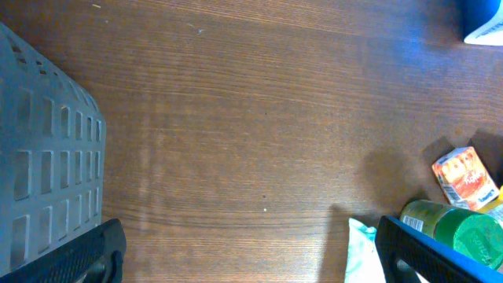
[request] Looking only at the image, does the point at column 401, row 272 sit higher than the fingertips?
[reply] no
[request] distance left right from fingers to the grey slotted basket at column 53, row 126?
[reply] 143 mm to the left
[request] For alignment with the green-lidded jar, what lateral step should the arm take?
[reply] 229 mm to the right
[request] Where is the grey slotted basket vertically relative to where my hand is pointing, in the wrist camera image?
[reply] 2 mm up
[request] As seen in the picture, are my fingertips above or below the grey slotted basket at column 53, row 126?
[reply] below
